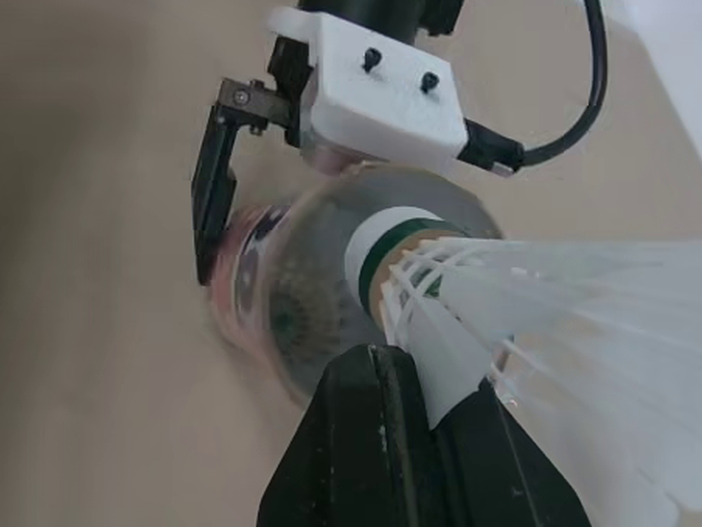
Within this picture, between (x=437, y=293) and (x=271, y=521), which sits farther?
(x=437, y=293)

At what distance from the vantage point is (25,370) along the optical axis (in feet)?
0.645

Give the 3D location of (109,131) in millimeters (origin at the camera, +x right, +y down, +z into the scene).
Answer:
(-100, -54, 251)

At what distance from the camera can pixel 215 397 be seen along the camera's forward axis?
0.760ft

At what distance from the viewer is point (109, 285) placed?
0.740 ft

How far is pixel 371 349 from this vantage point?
0.078 meters

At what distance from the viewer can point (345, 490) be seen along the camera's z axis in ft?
0.195

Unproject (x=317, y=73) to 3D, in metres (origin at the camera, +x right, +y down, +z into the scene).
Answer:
(-0.010, -0.054, 0.176)

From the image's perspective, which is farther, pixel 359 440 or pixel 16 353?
pixel 16 353

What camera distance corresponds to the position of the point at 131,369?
217 mm

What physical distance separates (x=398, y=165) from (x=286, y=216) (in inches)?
1.33

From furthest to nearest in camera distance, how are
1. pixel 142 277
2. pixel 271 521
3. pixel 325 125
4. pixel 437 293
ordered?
pixel 142 277 > pixel 325 125 > pixel 437 293 > pixel 271 521

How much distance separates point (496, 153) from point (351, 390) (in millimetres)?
160

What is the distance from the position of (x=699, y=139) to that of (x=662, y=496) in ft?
2.356

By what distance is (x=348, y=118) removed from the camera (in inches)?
6.74

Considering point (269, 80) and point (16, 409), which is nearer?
point (16, 409)

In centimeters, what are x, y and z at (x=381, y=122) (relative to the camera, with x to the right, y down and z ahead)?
(0.8, -3.9, 17.3)

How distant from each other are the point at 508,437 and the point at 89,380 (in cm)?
18.0

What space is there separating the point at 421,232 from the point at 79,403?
14.5cm

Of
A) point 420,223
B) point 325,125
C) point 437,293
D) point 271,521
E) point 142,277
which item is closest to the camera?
point 271,521

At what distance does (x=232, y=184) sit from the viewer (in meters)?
0.217

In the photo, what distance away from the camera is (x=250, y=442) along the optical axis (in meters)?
0.232
